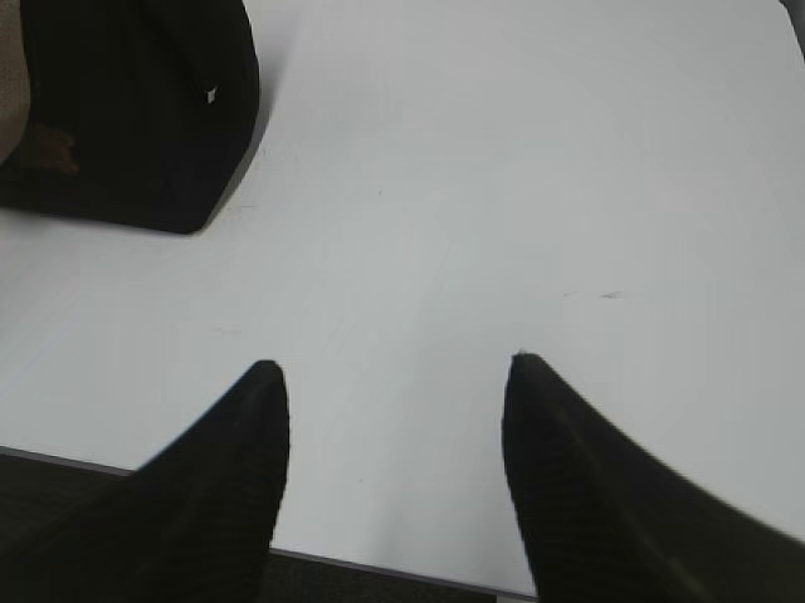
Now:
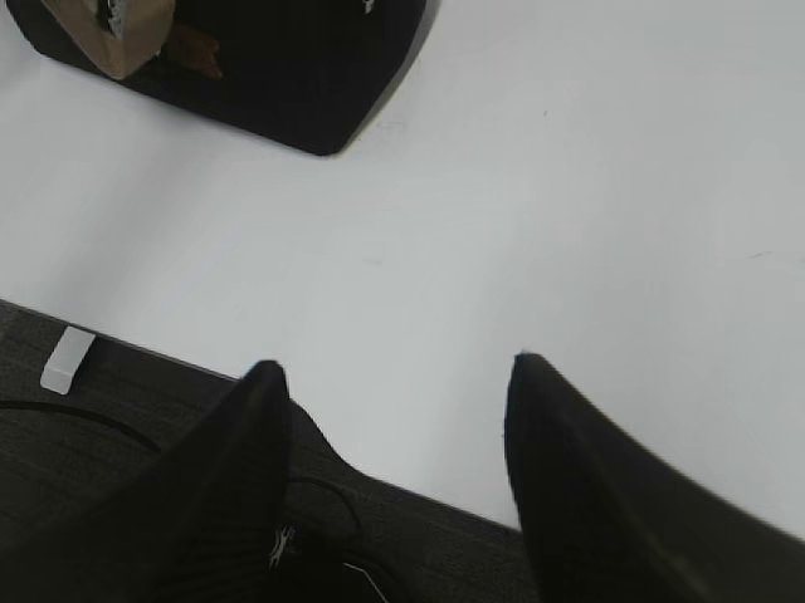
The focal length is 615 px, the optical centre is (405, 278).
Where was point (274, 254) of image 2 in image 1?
[140, 333]
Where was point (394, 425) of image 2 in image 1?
hidden
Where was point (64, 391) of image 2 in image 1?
out of view
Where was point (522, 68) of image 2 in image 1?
[359, 147]
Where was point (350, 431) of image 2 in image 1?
hidden
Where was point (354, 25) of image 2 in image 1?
[199, 119]
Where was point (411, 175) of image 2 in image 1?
[269, 245]
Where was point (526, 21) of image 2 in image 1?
[357, 110]
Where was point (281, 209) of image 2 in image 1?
[143, 291]
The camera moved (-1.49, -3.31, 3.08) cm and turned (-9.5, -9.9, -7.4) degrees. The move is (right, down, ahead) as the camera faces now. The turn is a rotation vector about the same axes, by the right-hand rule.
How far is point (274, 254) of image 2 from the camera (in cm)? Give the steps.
Same point in image 1: (140, 333)
Lens distortion: small
With the camera's turn undone = (140, 333) rotated by (9.5, 9.9, 7.4) degrees = (260, 204)
Shift in y = 204 − 254 = -50 px
Pixels from centre = 204 − 278 = -74 px
Depth = (focal length × move down − pixels from centre × move ahead) ÷ shift = (615 × (-3.31) − (-74) × 3.08) ÷ (-50) = (-2035.65 − (-227.92)) ÷ (-50) = -1807.73 ÷ (-50) = 36.2 cm
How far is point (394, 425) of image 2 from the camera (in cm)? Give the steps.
Same point in image 1: hidden, so can't triangulate
Estimated depth ≈ 31.5 cm
